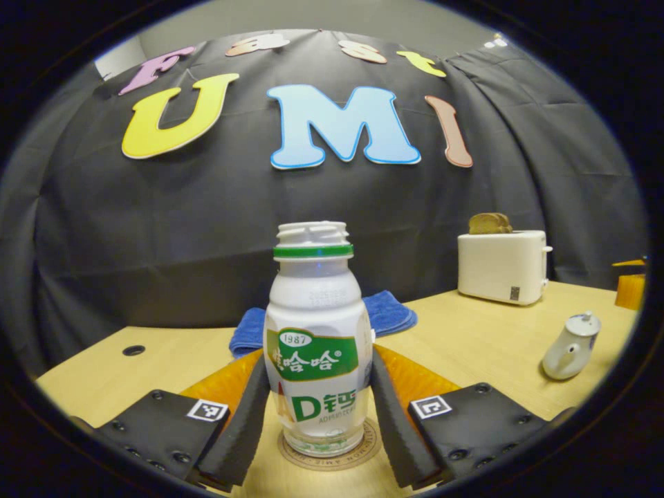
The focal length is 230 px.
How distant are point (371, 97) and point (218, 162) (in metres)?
0.467

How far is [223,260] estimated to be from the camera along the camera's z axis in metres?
0.425

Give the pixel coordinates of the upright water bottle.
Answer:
[317, 345]

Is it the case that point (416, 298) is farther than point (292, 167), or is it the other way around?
point (416, 298)

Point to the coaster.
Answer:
(336, 463)

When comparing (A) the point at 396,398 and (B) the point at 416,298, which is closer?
(A) the point at 396,398

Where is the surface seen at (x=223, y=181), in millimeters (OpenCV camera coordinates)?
(-228, -164, 407)

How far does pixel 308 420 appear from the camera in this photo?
3.41 inches

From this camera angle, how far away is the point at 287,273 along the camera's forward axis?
0.099 m

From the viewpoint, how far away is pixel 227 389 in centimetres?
7.5

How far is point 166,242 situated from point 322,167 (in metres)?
0.397

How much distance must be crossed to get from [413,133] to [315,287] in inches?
25.09

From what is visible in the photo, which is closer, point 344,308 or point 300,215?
point 344,308

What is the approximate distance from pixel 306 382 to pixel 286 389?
0.013 m

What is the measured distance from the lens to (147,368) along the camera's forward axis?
235 millimetres

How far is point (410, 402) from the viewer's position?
63 millimetres

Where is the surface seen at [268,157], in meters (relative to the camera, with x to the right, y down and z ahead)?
(-0.135, -0.228, 0.429)

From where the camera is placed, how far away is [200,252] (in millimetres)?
409

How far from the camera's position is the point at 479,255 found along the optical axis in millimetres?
456
